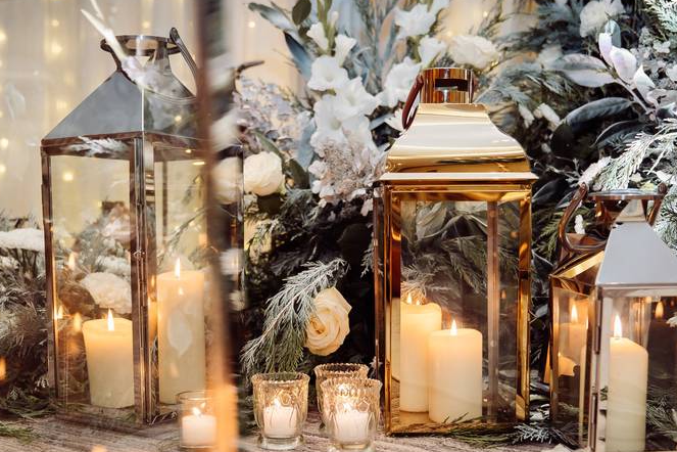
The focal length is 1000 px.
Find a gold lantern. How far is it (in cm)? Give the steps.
Position in the image: (453, 265)
Endpoints: (450, 427), (453, 69)
Size in pixels = sqrt((453 - 450)^2 + (427 - 69)^2) = 358 px
Physical size ≈ 38.7 cm
Depth = focal length * physical size / size in pixels = 1000 * 38.7 / 358 = 108.1 cm
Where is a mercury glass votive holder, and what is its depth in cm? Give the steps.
Position in the image: (280, 408)
Endpoints: (279, 449), (282, 372)
Size in pixels = sqrt((282 - 279)^2 + (449 - 372)^2) = 77 px
Physical size ≈ 8.2 cm
Depth = focal length * physical size / size in pixels = 1000 * 8.2 / 77 = 106.5 cm
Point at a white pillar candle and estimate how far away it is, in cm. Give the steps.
Position in the image: (181, 332)
Endpoints: (172, 403), (179, 261)
Size in pixels = sqrt((179 - 172)^2 + (403 - 261)^2) = 142 px
Physical size ≈ 15.3 cm
Depth = focal length * physical size / size in pixels = 1000 * 15.3 / 142 = 107.7 cm
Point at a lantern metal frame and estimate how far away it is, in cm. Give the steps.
Position in the image: (141, 155)
Endpoints: (110, 425), (141, 36)
Size in pixels = sqrt((141 - 110)^2 + (425 - 36)^2) = 390 px
Physical size ≈ 40.7 cm
Depth = focal length * physical size / size in pixels = 1000 * 40.7 / 390 = 104.4 cm
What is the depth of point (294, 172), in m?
1.296
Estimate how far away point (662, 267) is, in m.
0.981
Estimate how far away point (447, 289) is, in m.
1.080
